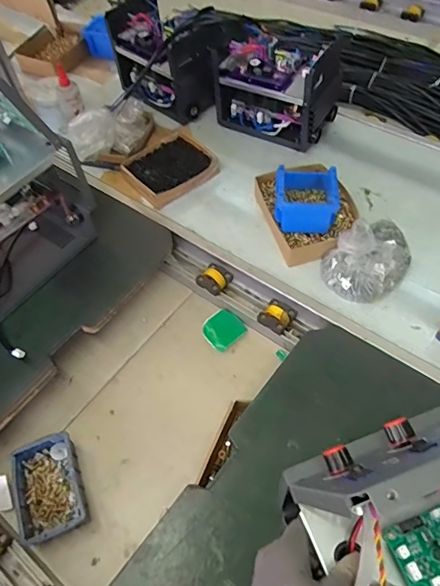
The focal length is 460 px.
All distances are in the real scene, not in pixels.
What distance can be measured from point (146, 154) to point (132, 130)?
0.081m

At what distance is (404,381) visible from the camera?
67.7cm

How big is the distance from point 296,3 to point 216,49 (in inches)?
33.57

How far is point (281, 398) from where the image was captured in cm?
69.5

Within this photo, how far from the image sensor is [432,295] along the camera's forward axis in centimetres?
80.6

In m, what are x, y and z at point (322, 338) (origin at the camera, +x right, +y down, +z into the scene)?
(0.165, 0.073, 0.735)

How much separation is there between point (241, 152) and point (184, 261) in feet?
1.169

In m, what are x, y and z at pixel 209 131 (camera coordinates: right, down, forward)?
(-0.025, -0.399, 1.131)

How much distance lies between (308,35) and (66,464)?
1.430m

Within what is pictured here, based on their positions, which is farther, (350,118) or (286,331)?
(350,118)

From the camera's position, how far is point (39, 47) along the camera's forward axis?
138.7cm

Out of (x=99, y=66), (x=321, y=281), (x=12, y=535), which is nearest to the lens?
(x=12, y=535)

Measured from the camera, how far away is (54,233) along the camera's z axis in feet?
3.067

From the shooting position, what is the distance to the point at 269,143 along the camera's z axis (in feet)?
3.566

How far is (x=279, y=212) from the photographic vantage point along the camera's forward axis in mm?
821

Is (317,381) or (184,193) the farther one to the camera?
(184,193)

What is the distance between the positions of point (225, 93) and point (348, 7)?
2.640 ft

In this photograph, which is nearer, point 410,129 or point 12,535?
point 12,535

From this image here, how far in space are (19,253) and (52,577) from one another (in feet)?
1.882

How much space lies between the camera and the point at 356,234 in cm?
76.0

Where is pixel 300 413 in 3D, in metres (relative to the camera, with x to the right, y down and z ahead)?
(0.120, 0.180, 0.681)

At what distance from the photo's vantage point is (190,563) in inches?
23.23

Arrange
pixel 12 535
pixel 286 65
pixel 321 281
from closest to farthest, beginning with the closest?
pixel 12 535, pixel 321 281, pixel 286 65
